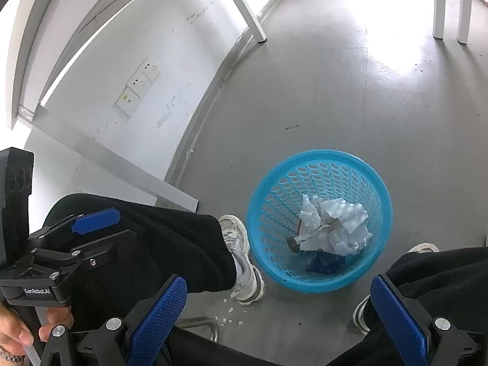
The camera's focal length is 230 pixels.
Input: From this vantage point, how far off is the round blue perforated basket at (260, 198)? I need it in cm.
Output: 47 cm.
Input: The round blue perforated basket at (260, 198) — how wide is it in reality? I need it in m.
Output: 0.27 m.
